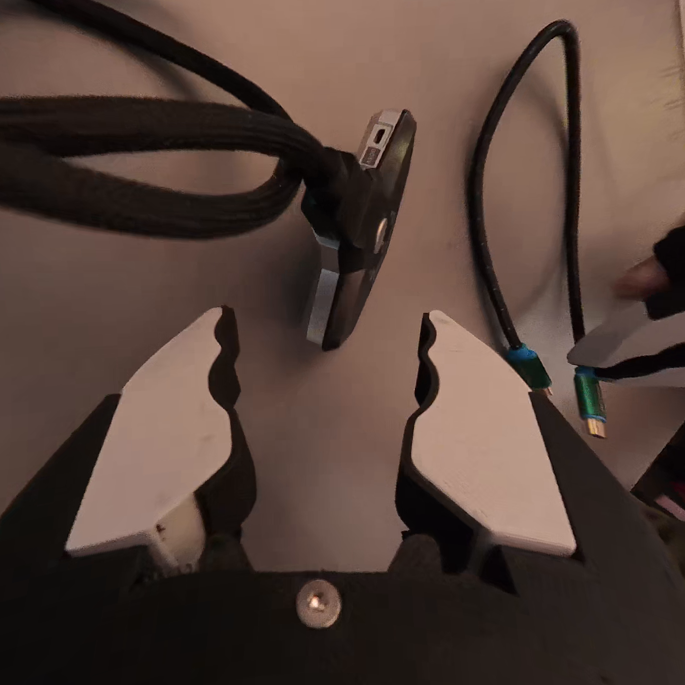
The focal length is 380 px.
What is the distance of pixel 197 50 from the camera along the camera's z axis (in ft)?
0.448

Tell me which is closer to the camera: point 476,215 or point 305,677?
point 305,677

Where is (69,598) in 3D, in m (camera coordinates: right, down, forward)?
(-0.039, 0.036, 0.053)

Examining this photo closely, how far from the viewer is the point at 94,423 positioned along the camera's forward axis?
80 millimetres

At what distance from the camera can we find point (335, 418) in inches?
8.11

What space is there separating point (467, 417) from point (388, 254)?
0.131 m

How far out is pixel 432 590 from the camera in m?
0.052

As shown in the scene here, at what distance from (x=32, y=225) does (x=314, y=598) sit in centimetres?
15.1

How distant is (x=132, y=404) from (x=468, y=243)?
197mm

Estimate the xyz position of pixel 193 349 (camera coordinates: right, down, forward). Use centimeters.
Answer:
(-4.1, 0.2, 10.3)

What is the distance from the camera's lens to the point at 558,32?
0.669 ft

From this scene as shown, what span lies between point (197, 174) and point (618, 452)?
40.4 cm

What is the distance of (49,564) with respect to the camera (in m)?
0.057

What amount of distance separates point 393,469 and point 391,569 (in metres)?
0.182

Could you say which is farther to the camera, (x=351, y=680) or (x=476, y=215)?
(x=476, y=215)

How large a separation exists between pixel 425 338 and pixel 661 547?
70 mm

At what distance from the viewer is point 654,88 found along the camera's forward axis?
27.2cm

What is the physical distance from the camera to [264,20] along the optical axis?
15.1cm

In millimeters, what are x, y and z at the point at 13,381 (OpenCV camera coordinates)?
(-121, 14, 136)

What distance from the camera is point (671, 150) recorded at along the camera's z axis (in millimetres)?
296
